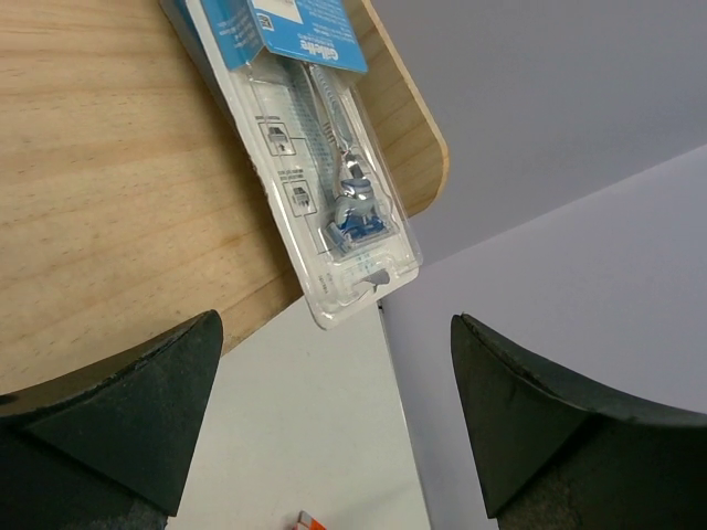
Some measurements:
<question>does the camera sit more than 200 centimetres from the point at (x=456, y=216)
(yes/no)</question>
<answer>no</answer>
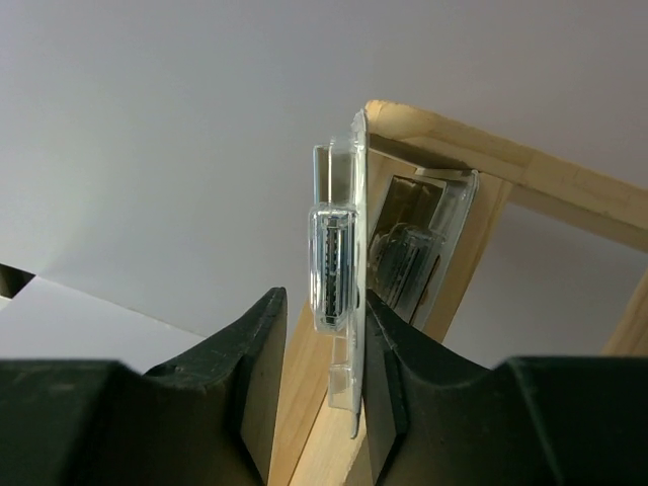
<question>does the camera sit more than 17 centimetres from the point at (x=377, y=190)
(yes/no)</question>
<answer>yes</answer>
